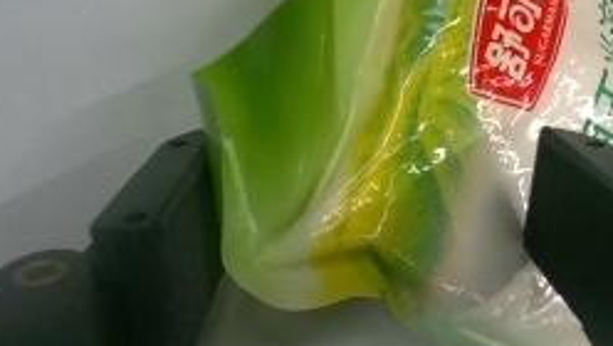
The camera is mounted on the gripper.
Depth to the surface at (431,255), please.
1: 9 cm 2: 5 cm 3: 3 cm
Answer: 1
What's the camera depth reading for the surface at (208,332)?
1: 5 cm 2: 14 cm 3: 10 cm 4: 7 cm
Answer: 3
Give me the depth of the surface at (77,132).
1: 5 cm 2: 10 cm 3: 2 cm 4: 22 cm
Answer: 2
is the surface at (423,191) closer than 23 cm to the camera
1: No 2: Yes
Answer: 2
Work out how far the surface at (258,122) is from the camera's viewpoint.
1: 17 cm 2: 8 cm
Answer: 2
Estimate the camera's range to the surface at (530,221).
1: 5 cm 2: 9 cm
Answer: 2
